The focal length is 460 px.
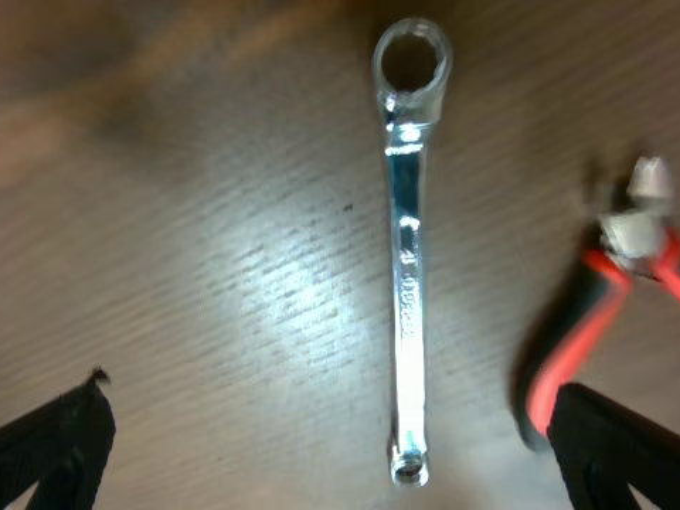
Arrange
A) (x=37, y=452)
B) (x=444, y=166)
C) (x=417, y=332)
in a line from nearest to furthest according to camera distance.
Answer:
(x=37, y=452) < (x=444, y=166) < (x=417, y=332)

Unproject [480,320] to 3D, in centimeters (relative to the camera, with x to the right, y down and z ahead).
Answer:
(4.7, 2.2, 15.6)

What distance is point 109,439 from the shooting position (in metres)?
0.097

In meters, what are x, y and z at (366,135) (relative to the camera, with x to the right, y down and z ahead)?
(0.007, -0.033, 0.125)

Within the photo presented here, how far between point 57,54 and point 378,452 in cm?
17.1

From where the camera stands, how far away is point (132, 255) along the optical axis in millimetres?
139

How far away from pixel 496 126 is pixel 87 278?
0.130 metres

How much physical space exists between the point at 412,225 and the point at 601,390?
102mm

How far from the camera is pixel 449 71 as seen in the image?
4.61 inches

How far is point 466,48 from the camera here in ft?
0.383

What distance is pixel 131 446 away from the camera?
17.6cm

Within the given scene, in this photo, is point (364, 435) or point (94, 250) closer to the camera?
point (94, 250)

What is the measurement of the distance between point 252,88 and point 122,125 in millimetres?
37

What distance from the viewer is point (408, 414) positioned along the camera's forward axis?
0.565 ft

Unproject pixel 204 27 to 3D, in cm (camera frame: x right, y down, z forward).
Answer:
(-3.3, -5.6, 11.1)

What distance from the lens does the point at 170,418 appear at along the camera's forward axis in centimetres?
17.1

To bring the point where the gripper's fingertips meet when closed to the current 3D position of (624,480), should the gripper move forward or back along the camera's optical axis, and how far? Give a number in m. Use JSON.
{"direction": "back", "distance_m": 0.022}

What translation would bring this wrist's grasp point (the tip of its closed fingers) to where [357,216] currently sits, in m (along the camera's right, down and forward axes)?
(0.008, -0.046, 0.041)

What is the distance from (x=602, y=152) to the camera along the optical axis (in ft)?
0.429

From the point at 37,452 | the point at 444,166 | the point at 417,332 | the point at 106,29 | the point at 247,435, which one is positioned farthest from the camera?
the point at 247,435

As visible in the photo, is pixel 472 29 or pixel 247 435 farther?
pixel 247 435

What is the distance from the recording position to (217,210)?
0.437 feet

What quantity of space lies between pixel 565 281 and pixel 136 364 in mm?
147

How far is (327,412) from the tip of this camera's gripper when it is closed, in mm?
81

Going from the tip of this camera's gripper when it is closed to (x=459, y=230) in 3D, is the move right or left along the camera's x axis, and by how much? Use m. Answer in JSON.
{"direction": "right", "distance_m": 0.039}

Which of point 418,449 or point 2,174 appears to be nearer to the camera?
point 2,174
